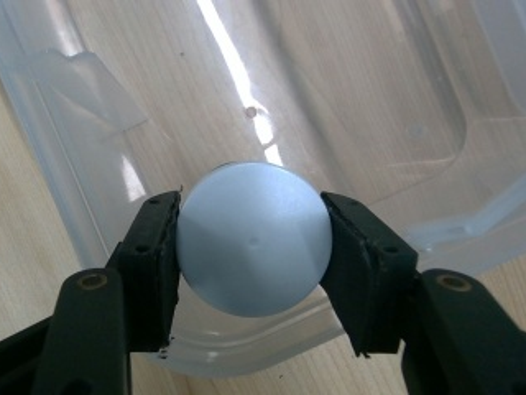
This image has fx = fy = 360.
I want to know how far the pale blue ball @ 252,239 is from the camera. 3.2 inches
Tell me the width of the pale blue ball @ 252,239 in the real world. 1.4 inches
